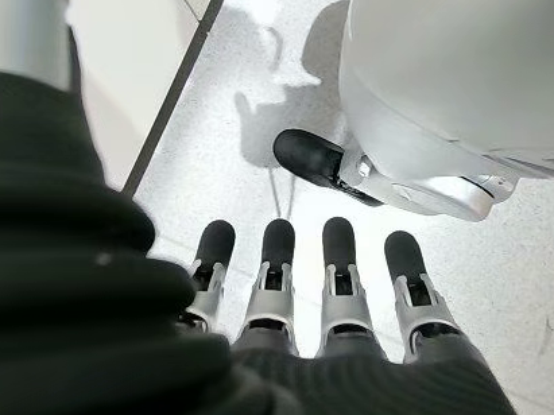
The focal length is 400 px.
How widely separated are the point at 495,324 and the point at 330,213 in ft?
0.890

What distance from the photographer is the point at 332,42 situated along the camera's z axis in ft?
1.823

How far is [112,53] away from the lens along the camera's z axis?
357 millimetres

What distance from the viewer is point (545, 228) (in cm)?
55.1

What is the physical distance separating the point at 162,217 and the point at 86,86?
24.4 cm

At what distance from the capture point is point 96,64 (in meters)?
0.342

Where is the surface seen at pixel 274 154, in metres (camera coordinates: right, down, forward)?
(-0.003, -0.076, 0.559)

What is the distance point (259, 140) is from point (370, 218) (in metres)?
0.192

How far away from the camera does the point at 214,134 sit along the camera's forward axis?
556 millimetres

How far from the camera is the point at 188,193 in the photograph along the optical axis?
1.834 ft

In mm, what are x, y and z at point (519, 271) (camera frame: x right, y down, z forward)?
(337, 88, 554)

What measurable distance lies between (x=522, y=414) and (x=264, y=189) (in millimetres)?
467

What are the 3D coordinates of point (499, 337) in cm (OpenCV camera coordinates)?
(30.6, 17.8, 55.8)

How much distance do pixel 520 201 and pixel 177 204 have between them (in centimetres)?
47.8

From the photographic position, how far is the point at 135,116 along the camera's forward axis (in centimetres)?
44.1

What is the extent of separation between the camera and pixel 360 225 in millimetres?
569

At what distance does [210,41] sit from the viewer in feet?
1.800

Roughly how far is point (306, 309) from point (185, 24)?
1.307ft
